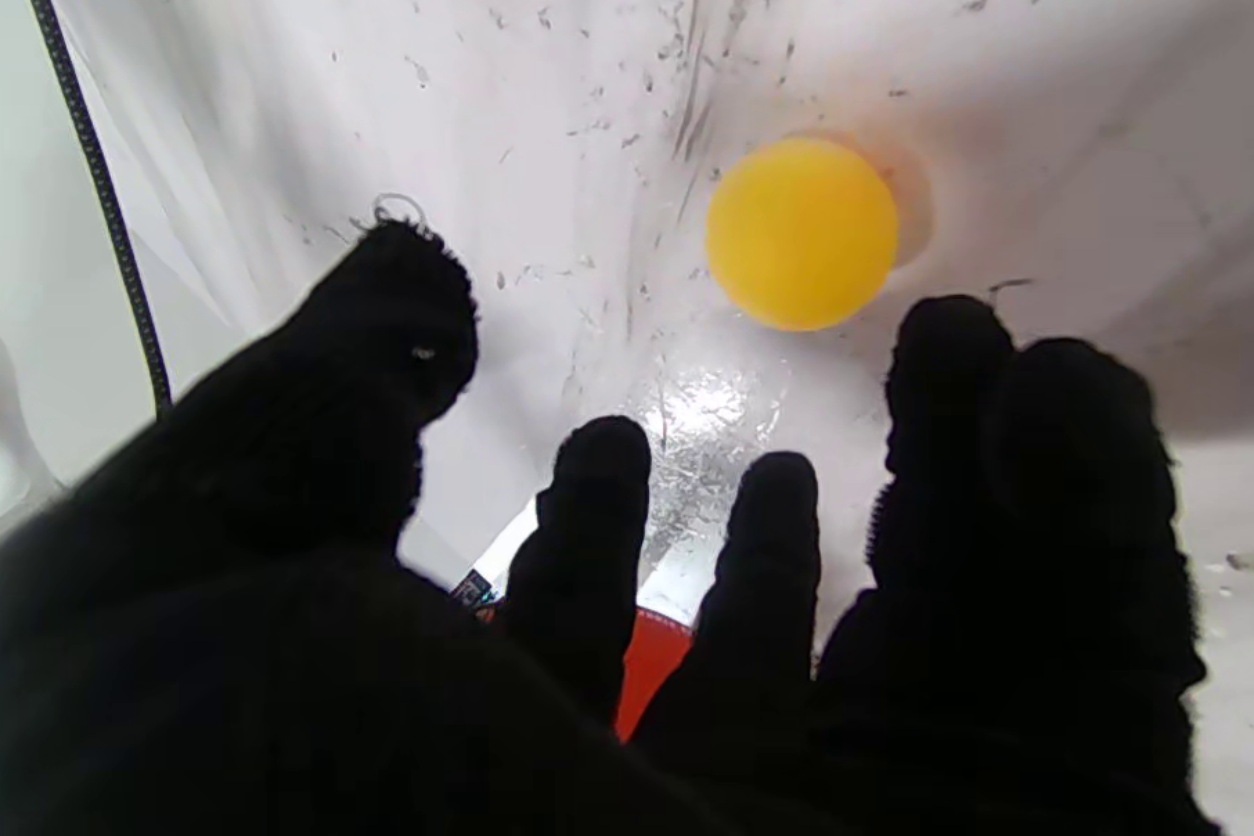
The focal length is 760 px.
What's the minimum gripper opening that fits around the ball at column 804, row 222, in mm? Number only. 37
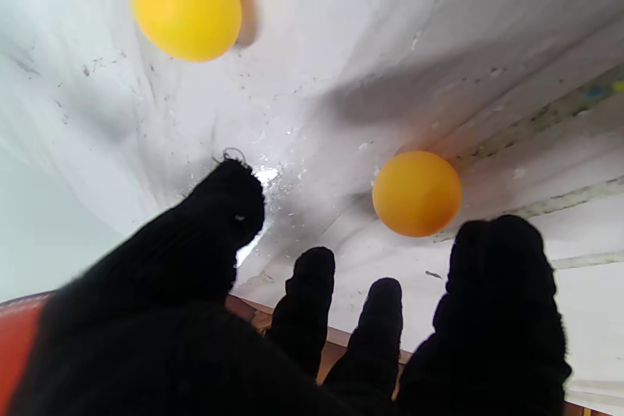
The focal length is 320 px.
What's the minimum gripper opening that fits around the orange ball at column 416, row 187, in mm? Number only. 39
